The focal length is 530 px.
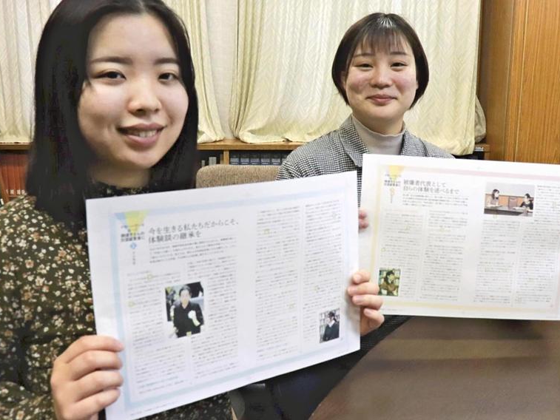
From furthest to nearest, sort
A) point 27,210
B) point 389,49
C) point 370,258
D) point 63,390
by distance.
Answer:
point 389,49, point 370,258, point 27,210, point 63,390

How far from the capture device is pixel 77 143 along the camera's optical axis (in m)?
0.81

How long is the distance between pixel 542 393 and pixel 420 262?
0.30 meters

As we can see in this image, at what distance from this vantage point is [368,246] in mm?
1000

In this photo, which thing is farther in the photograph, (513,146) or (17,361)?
(513,146)

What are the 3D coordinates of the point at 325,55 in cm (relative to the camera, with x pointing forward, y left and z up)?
(339, -29, 99)

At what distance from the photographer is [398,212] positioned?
995mm

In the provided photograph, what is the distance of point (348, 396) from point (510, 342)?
374 mm

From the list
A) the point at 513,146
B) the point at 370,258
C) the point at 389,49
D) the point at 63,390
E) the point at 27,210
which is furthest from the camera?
the point at 513,146

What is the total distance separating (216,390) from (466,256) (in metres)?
0.53

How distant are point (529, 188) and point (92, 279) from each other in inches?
31.2

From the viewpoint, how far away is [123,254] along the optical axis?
68cm

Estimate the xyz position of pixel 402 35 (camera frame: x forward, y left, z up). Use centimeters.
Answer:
(144, -34, 48)

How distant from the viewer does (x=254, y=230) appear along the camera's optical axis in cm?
77

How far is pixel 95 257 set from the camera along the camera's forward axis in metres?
0.66

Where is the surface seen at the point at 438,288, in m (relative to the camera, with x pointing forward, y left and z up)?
(1.01, -0.30, -0.15)

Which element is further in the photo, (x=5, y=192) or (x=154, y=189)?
(x=5, y=192)

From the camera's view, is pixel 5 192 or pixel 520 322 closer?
pixel 520 322

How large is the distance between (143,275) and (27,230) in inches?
8.4

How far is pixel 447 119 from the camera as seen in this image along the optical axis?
3470 millimetres

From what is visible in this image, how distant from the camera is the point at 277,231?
2.62 feet

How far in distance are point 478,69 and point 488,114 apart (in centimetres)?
33

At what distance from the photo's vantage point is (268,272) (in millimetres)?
793
